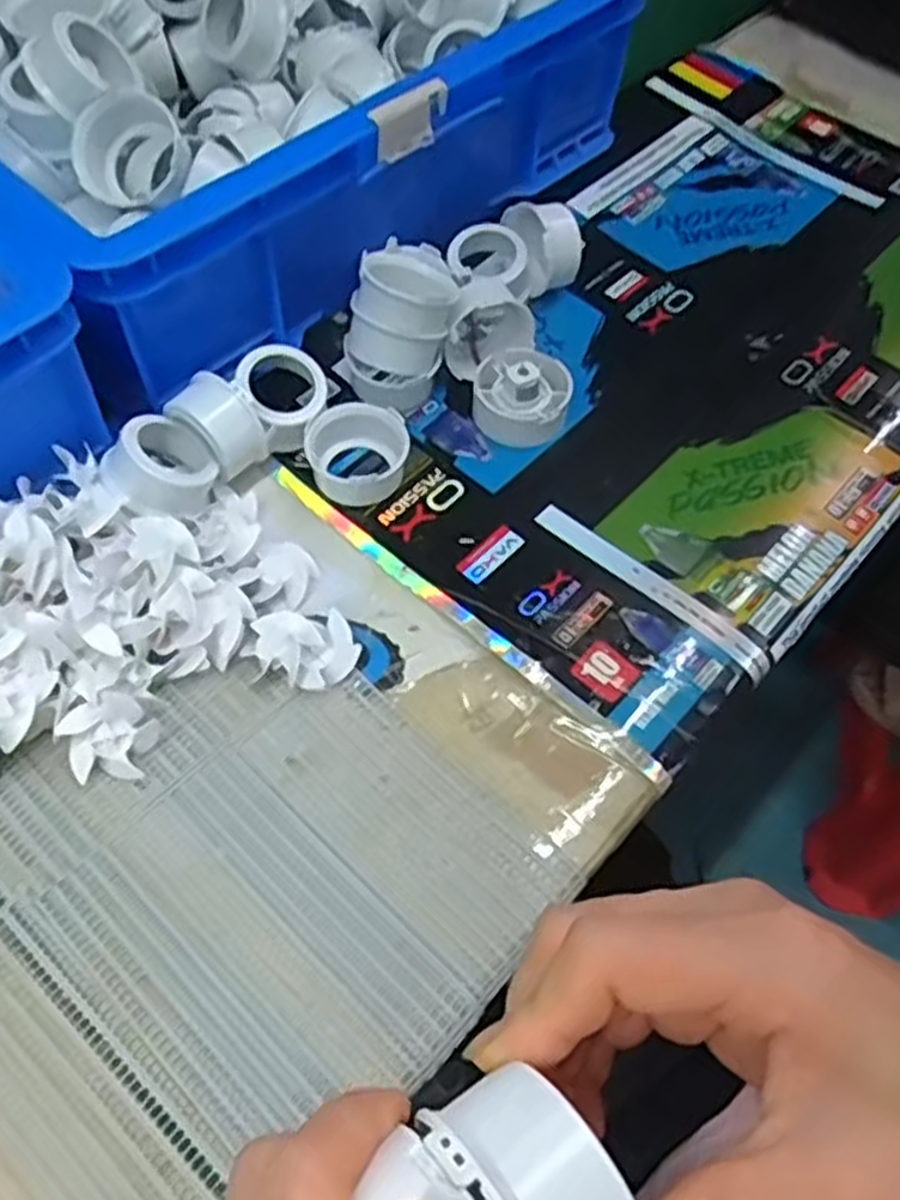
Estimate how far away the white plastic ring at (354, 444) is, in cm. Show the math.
Opposite edges: (302, 448), (410, 448)
Actual size ≈ 5.8 cm
Apparent size = 410 − 302 = 108 px
Focal length ≈ 890 px
Distance = focal length × actual size ÷ apparent size = 890 × 5.8 ÷ 108 = 47.8 cm
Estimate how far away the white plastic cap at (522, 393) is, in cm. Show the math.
Opposite edges: (472, 396), (573, 396)
Actual size ≈ 5.7 cm
Apparent size = 573 − 472 = 101 px
Distance = focal length × actual size ÷ apparent size = 890 × 5.7 ÷ 101 = 50.2 cm
